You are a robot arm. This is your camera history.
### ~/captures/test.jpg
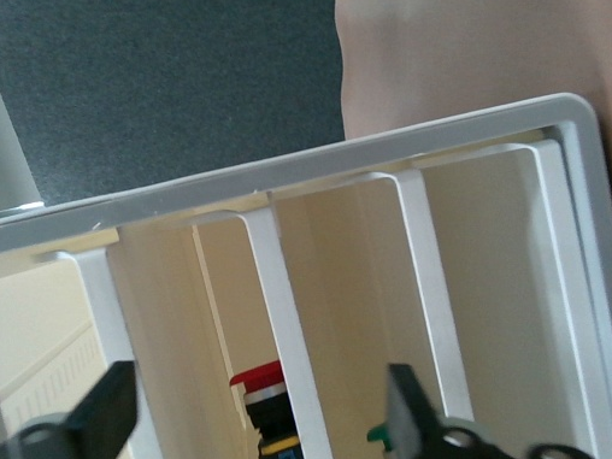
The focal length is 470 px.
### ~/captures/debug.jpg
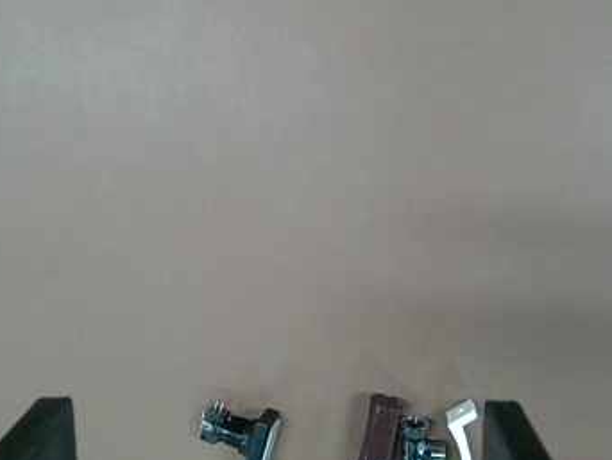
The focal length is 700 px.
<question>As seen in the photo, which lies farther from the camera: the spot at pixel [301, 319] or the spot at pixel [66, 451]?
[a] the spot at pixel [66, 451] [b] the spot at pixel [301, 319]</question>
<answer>b</answer>
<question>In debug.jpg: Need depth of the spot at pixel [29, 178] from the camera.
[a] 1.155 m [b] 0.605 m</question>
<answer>b</answer>
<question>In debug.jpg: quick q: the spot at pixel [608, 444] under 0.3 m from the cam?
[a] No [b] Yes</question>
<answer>a</answer>
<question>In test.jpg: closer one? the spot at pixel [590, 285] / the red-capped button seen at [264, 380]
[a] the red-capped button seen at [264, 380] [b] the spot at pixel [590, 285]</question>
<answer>b</answer>
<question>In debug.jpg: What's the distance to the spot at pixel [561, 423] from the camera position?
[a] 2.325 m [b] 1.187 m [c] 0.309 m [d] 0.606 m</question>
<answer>d</answer>
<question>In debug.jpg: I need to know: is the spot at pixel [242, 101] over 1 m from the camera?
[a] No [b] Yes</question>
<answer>a</answer>
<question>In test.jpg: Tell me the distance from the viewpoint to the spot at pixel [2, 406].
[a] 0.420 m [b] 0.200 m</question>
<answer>b</answer>
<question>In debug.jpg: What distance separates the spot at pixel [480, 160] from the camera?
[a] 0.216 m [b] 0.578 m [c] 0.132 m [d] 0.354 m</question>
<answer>b</answer>
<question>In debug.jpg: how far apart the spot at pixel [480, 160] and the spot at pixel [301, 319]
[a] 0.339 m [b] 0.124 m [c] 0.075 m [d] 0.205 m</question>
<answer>d</answer>
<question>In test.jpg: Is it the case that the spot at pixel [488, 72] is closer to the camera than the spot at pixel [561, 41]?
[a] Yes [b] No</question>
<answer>b</answer>
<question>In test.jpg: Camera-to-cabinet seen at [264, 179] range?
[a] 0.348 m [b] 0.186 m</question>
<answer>b</answer>
